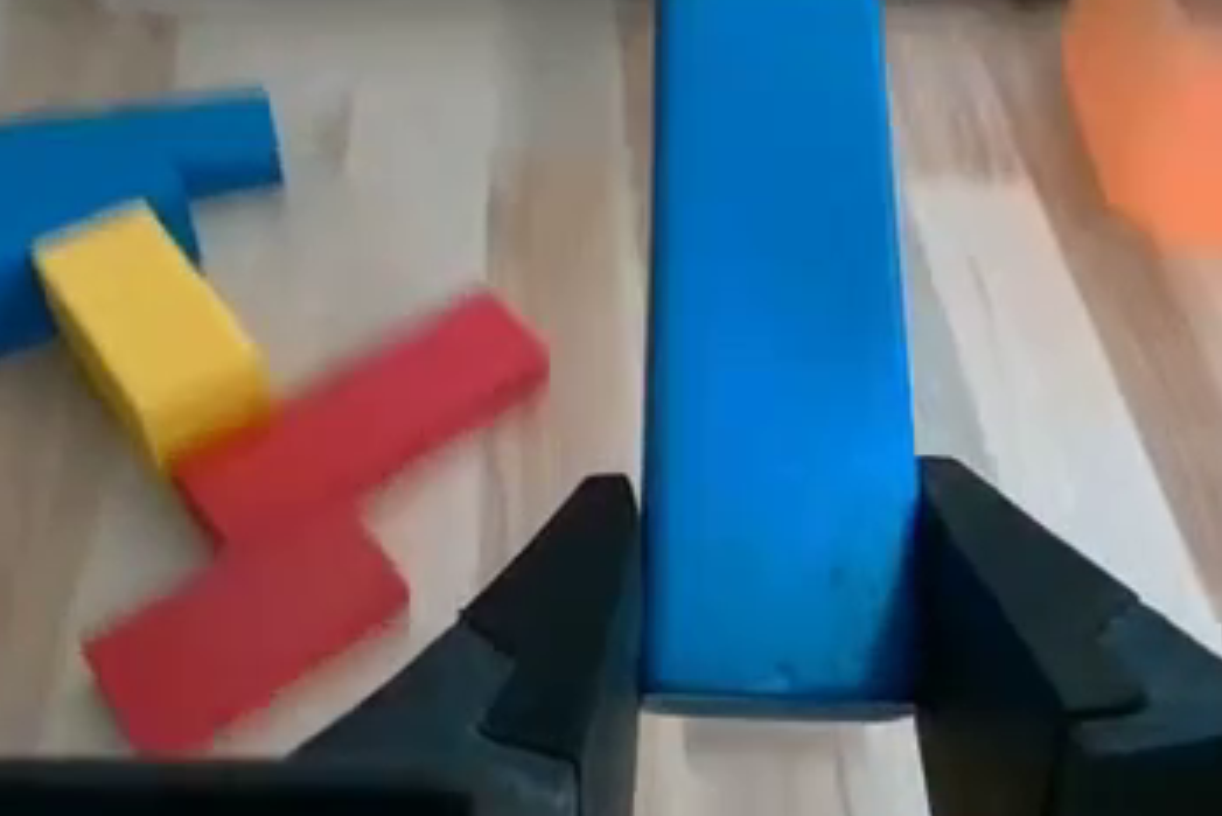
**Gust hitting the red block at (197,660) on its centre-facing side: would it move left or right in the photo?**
Left.

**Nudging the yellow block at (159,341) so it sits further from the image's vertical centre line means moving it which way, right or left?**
Left.

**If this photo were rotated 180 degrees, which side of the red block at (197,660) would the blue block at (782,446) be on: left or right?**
Left.

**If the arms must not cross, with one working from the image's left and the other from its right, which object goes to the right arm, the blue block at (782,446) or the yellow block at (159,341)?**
The blue block.

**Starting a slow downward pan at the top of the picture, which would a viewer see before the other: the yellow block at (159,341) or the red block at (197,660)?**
The yellow block.

